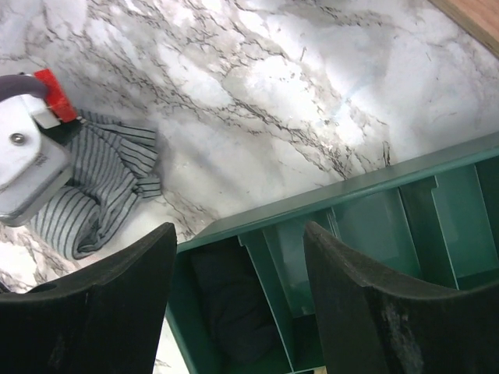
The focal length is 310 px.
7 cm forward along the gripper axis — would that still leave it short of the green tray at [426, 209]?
No

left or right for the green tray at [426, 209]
right

